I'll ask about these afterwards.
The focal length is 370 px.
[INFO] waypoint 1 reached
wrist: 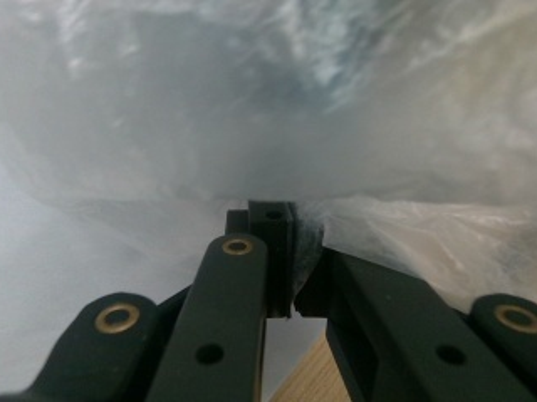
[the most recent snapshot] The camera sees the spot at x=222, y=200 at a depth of 100 mm.
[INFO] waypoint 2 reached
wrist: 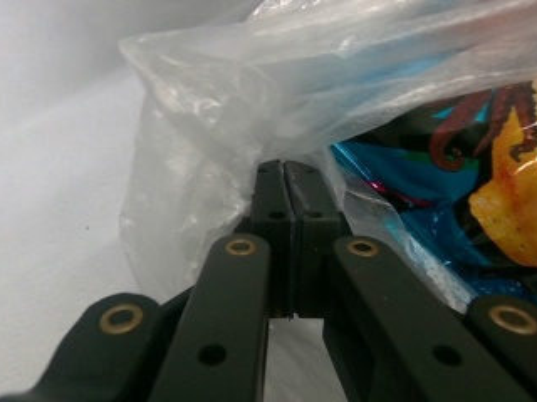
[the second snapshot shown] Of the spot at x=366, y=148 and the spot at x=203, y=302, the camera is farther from the spot at x=366, y=148.
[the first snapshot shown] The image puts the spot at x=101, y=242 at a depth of 104 mm.
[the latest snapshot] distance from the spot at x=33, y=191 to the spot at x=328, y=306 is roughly 97 mm
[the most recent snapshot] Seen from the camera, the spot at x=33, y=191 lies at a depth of 113 mm.
